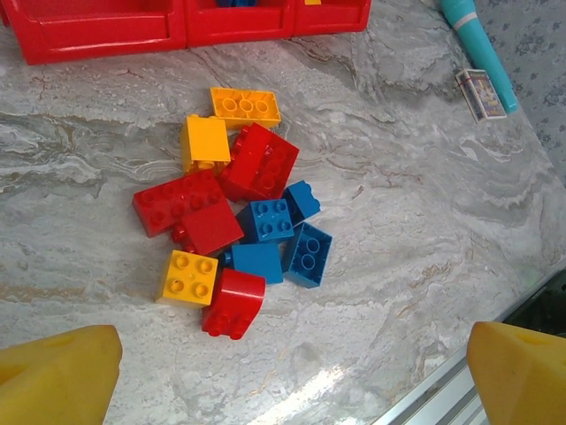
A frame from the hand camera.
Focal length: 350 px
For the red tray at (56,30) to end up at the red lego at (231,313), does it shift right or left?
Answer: right
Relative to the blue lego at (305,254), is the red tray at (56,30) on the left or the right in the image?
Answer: left
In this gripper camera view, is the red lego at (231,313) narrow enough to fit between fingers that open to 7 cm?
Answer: Yes.
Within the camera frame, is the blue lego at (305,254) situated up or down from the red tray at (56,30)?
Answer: down
